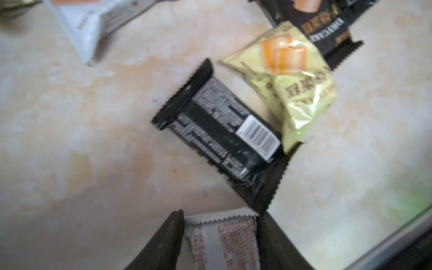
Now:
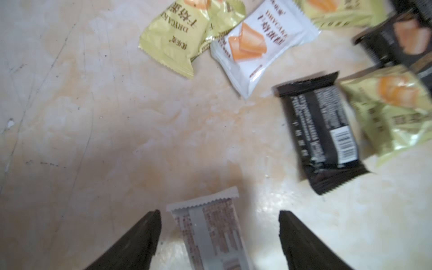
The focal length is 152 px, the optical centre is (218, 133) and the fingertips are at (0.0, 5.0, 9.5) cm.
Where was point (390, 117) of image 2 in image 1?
[283, 90]
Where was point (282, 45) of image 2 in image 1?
out of view
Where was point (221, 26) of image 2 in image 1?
out of view
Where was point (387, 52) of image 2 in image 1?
[279, 10]
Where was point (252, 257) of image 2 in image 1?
out of view
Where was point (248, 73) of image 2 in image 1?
[75, 23]
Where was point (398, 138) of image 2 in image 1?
[296, 114]
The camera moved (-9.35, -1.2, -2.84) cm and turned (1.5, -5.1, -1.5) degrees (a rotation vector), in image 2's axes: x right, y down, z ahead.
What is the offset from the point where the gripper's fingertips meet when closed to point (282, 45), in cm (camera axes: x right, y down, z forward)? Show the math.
Match in image 1: out of view, so can't triangulate
Depth ~ 12.6 cm
Right of the camera ~ 5.3 cm
Down from the camera ~ -6.9 cm
From the fingertips = (right, down, depth) - fingertips = (5.3, -6.9, 12.6) - (0.0, 5.0, 9.5) = (5.3, -11.9, 3.1) cm
Between the fingers? no
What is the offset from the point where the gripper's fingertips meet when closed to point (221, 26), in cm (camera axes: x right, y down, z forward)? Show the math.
Match in image 1: out of view, so can't triangulate
Depth ~ 12.2 cm
Right of the camera ~ 0.3 cm
Down from the camera ~ -8.1 cm
From the fingertips = (right, down, depth) - fingertips = (0.3, -8.1, 12.2) - (0.0, 5.0, 9.5) = (0.3, -13.1, 2.7) cm
Between the fingers? no
